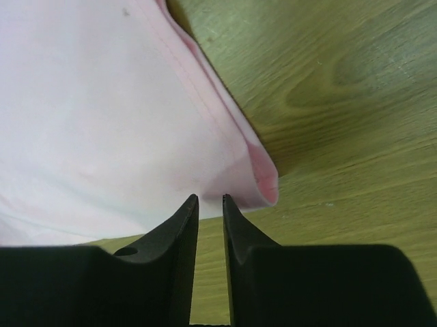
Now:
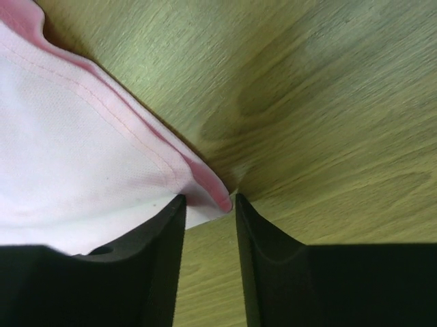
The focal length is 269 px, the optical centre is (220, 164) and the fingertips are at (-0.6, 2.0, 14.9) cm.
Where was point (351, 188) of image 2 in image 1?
[429, 176]
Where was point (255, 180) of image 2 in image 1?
[330, 154]
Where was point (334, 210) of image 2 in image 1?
[404, 197]
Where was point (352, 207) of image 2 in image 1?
[425, 197]
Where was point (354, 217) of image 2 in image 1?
[423, 208]
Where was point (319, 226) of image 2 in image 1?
[382, 213]
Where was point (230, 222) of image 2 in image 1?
[289, 195]
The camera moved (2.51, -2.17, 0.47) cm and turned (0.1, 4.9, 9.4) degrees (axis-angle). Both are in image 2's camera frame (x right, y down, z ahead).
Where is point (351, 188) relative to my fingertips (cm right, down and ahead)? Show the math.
Same point in image 1: (429, 176)
Lens distortion: small
With the camera's turn undone = (429, 176) rotated by (-0.1, -4.9, -9.4) degrees = (394, 145)
Disparity in x = 394 - 351 = 43 px
Pixels from centre = 394 - 220 = 174 px
Depth = (focal length · move right - pixels from centre · move ahead) / disparity = (269 · 2.51 - 174 · 0.47) / 43 = (675.19 - 81.78) / 43 = 593.41 / 43 = 13.8 cm
Right of the camera = (x - centre x) · depth / focal length = (351 - 220) · 13.8 / 269 = 6.7 cm
Down from the camera = (y - centre y) · depth / focal length = (188 - 164) · 13.8 / 269 = 1.2 cm
From the fingertips = (right, down, depth) - fingertips = (6.7, 1.2, 13.8) - (-0.6, 2.0, 14.9) = (7.3, -0.8, -1.1) cm
Between the fingers? no
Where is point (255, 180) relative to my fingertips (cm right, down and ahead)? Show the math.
Same point in image 1: (330, 154)
Lens distortion: small
With the camera's turn undone = (330, 154) rotated by (-0.1, -4.9, -9.4) degrees = (301, 139)
Disparity in x = 301 - 255 = 46 px
Pixels from centre = 301 - 220 = 81 px
Depth = (focal length · move right - pixels from centre · move ahead) / disparity = (269 · 2.51 - 81 · 0.47) / 46 = (675.19 - 38.07) / 46 = 637.12 / 46 = 13.9 cm
Right of the camera = (x - centre x) · depth / focal length = (255 - 220) · 13.9 / 269 = 1.8 cm
Down from the camera = (y - centre y) · depth / focal length = (180 - 164) · 13.9 / 269 = 0.8 cm
From the fingertips = (right, down, depth) - fingertips = (1.8, 0.8, 13.9) - (-0.6, 2.0, 14.9) = (2.4, -1.2, -1.0) cm
Between the fingers? maybe
